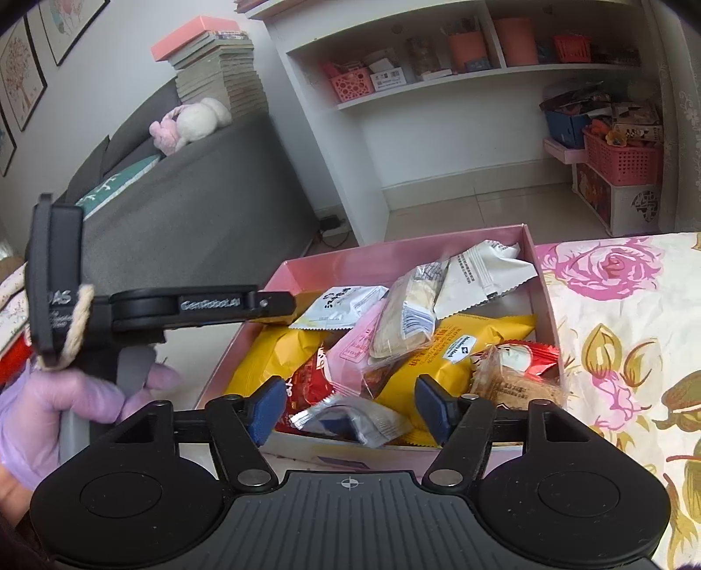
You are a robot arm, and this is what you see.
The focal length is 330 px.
depth reading for the spot at pixel x=470, y=122 = 91.7 cm.
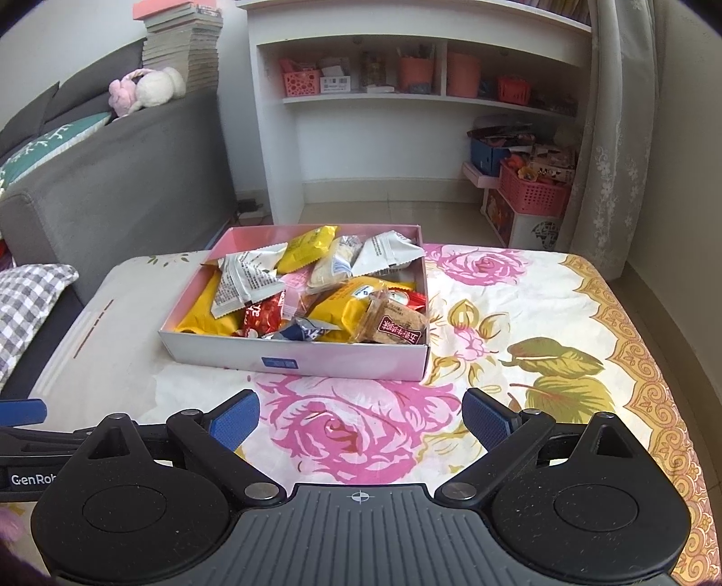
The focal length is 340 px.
depth reading for the spot at pixel x=169, y=356 = 31.6 cm.
